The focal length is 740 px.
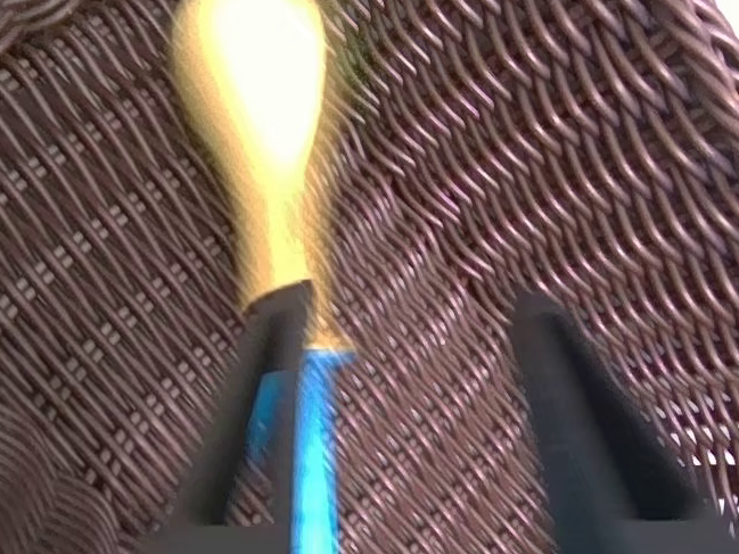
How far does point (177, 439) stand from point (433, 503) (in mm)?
85

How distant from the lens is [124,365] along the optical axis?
0.624ft

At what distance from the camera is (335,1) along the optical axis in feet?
0.71

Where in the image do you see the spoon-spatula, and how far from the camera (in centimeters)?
(265, 91), 20.5 centimeters

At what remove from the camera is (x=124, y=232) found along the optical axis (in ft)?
0.64

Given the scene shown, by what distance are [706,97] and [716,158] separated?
0.02 metres

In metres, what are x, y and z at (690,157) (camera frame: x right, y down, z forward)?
(0.078, -0.029, 0.182)

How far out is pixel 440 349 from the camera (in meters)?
0.24

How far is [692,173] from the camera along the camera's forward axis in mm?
184

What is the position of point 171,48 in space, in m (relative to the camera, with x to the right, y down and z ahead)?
(-0.057, -0.065, 0.211)

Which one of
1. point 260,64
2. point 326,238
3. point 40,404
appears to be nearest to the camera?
point 40,404

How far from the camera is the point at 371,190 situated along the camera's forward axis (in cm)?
23.7

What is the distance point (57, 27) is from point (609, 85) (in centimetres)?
14.3

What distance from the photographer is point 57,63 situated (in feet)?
0.64

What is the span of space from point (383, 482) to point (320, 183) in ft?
0.31

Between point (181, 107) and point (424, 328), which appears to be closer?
point (181, 107)

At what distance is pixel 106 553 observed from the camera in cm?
16.1

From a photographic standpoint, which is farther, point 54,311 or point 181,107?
point 181,107
